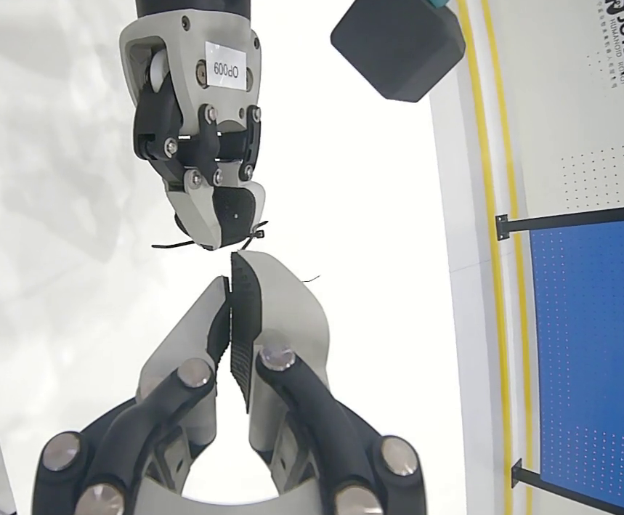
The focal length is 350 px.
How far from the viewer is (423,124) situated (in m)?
0.552

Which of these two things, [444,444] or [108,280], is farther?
[444,444]

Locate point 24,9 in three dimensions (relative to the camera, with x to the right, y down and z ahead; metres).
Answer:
(-0.217, -0.191, 0.221)

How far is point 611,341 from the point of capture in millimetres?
1617

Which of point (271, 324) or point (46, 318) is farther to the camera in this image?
point (46, 318)

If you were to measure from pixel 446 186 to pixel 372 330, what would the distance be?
1235 millimetres

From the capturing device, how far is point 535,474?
6.401 feet

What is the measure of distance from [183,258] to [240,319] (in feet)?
0.737

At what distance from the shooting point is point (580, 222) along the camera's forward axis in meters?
1.609

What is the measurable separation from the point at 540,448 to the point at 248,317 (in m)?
2.360

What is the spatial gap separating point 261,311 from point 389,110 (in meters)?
0.474

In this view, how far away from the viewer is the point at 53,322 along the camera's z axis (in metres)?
0.233

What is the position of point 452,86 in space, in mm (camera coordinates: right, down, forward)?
(595, -721, 1607)

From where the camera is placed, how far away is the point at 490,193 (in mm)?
1730

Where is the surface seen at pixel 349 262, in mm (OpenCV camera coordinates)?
(42, 12, 453)

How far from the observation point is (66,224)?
24.2 centimetres

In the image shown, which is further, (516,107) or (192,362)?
(516,107)

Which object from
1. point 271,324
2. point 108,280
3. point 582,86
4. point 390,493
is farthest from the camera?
point 582,86

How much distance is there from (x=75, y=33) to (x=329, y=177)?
11.49 inches

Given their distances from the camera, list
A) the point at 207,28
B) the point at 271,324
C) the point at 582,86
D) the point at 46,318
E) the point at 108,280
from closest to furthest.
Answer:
1. the point at 271,324
2. the point at 207,28
3. the point at 46,318
4. the point at 108,280
5. the point at 582,86

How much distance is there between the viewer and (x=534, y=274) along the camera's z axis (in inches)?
69.97

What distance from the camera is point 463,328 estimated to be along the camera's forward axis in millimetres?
1634

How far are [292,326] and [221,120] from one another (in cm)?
10.2
